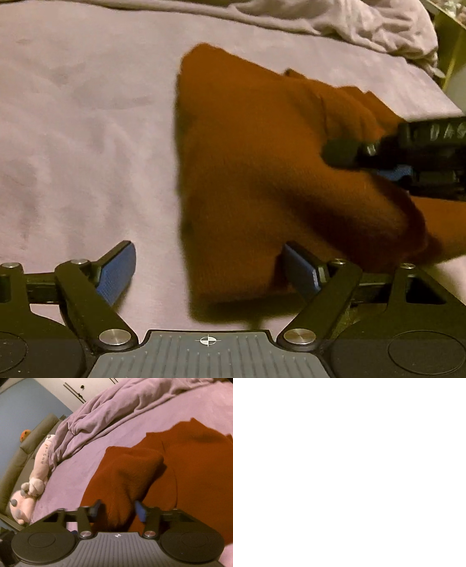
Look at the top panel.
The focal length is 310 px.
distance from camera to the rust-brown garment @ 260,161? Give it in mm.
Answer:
171 mm from the camera.
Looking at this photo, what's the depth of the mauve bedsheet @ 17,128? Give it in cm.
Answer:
Its depth is about 20.9 cm.
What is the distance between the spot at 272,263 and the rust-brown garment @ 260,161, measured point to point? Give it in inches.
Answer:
Approximately 2.2 in.
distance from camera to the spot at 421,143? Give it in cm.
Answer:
Depth: 13.8 cm.
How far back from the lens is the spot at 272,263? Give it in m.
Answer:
Close to 0.148 m.
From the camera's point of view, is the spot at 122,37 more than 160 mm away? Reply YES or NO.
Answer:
YES
